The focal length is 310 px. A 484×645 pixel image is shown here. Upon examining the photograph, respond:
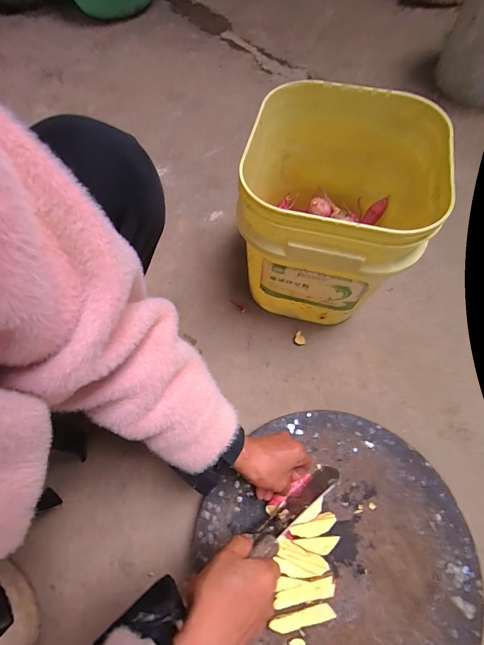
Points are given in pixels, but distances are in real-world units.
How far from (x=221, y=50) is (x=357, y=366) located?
1031mm

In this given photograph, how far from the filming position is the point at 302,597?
15.10 inches

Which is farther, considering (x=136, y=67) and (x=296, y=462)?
(x=136, y=67)

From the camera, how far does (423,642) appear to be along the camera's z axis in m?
0.372

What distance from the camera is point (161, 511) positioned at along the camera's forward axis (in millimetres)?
462

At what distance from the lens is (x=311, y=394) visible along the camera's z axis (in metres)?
0.530

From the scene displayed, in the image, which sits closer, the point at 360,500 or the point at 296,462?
the point at 296,462

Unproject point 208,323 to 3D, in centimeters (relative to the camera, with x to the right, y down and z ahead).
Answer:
(-6.3, 0.3, 57.8)

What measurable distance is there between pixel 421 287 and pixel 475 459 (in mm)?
313

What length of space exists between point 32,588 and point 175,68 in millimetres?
1212

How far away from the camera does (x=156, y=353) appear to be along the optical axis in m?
0.280

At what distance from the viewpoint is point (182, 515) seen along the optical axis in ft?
1.516

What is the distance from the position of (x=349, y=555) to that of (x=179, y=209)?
26.84 inches

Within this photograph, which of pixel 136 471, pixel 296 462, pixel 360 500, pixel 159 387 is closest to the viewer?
pixel 159 387

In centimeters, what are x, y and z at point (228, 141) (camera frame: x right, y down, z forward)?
(-3.3, -44.1, 75.6)

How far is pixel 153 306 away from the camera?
0.279 m

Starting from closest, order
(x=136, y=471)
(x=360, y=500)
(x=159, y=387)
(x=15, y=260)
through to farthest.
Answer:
(x=15, y=260) → (x=159, y=387) → (x=360, y=500) → (x=136, y=471)

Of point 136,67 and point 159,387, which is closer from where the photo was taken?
point 159,387

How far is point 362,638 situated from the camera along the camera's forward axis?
0.374 m

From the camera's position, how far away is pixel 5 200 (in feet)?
0.463

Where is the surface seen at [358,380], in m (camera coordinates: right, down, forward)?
(0.201, 0.101, 0.538)

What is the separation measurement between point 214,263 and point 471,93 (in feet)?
2.944

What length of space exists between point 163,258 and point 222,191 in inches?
8.15
